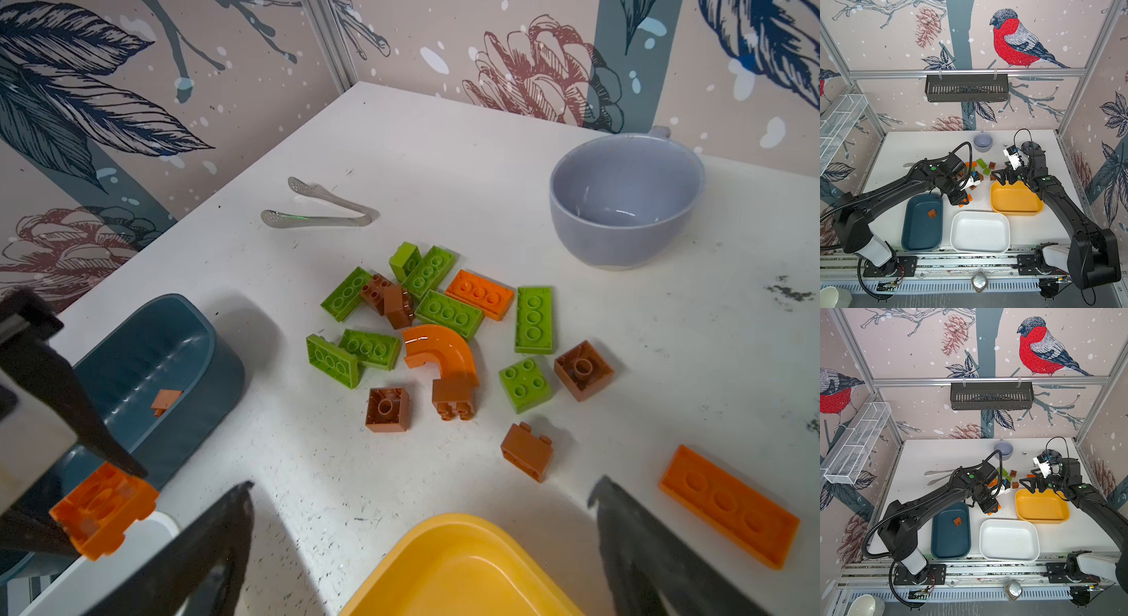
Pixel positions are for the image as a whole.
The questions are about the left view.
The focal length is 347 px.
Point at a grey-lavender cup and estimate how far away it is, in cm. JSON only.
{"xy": [623, 197], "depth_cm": 34.8}
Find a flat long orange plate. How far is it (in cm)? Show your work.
Location: (728, 507)
Opposite edges: (716, 529), (745, 484)
Size in the image = sqrt((745 - 716)^2 + (529 - 484)^2) = 54 px
Physical size ≈ 3.4 cm
Distance from the camera = focal length * physical size / size in the image = 347 * 3.4 / 54 = 21.8 cm
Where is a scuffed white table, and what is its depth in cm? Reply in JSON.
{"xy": [467, 160], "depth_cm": 49.6}
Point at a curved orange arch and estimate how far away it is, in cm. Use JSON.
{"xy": [442, 350], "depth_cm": 32.9}
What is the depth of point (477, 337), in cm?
33.8
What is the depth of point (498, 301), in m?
0.340
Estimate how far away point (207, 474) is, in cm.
33.3
